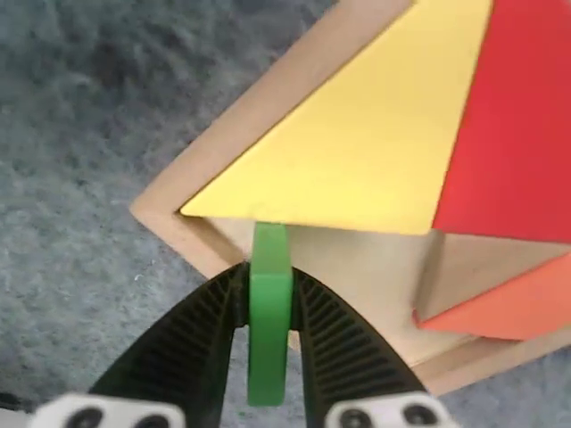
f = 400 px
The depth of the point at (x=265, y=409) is 17 cm.
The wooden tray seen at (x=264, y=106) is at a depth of 10 cm.
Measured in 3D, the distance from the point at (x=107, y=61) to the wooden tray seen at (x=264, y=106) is 4 cm.
